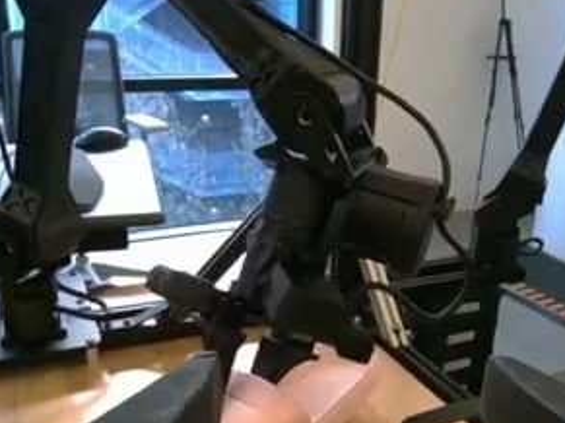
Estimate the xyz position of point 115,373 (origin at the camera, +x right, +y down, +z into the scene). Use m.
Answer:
(-0.170, 0.165, 0.629)

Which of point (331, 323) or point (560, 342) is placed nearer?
point (331, 323)

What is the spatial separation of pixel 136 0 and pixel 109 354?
9.274ft

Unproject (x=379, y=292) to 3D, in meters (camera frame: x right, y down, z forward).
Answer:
(0.112, 0.094, 0.718)

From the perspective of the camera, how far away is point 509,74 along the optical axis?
11.601ft

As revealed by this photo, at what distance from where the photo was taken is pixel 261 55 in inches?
18.53

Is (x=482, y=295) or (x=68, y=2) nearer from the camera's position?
(x=68, y=2)

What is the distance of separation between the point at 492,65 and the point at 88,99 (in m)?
2.146

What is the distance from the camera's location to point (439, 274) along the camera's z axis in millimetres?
831

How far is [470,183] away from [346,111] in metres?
3.372

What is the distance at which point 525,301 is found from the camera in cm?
283.0

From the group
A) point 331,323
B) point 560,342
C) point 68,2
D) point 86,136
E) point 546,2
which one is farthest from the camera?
point 546,2

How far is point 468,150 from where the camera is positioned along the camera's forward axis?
3.594m

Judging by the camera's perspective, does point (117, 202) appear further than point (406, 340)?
Yes

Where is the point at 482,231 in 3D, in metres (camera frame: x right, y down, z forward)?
(0.277, 0.029, 0.863)

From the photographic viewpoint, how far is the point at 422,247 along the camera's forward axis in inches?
18.23

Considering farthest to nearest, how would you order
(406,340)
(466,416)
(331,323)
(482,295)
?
(482,295), (406,340), (331,323), (466,416)

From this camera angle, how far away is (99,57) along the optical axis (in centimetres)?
261.9

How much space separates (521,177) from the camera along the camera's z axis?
838 millimetres

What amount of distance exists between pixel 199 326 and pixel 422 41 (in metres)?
2.916

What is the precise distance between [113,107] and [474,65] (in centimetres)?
194.7

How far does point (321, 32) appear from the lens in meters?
3.627

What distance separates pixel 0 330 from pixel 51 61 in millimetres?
293
